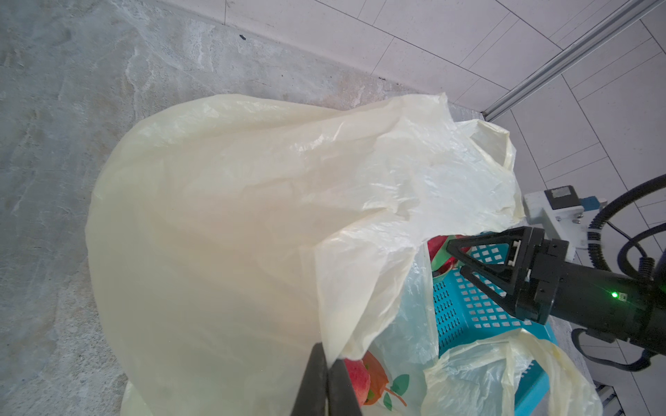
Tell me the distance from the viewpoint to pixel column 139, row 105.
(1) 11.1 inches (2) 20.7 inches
1
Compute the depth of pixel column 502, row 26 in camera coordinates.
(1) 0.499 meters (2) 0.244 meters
1
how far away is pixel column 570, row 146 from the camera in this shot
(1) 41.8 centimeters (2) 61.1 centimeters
2
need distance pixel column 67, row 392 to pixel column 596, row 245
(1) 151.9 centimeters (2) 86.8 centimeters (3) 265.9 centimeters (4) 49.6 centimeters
4
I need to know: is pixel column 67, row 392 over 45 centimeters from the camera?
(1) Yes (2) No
2
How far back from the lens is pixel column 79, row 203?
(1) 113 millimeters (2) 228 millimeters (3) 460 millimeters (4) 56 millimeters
2
